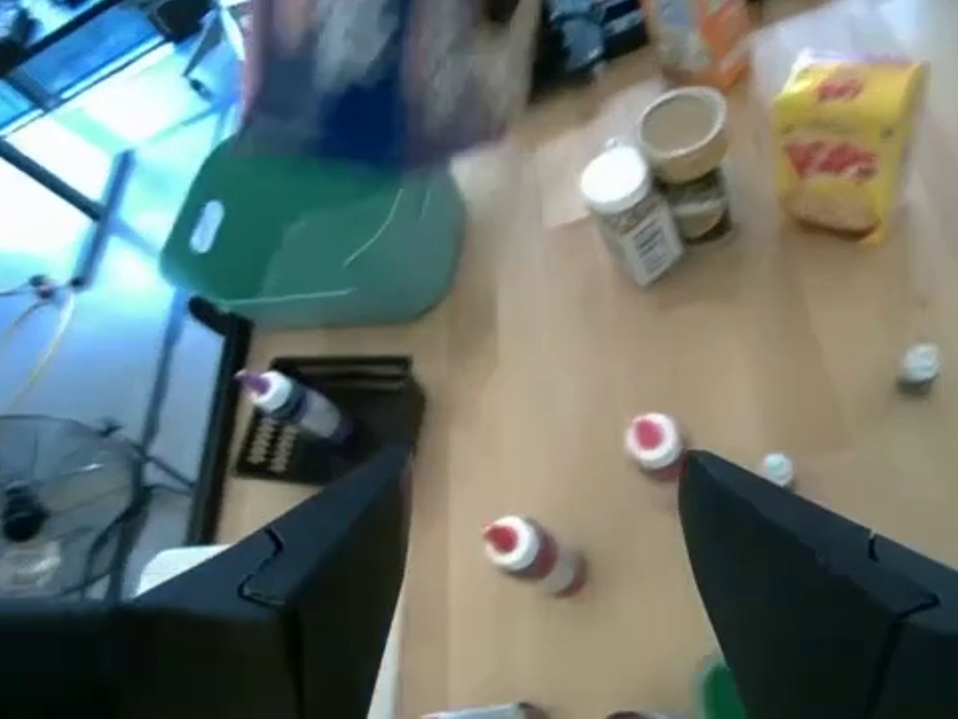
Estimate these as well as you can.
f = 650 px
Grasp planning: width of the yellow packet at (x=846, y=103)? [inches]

3.0in

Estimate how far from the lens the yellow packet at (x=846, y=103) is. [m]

0.365m

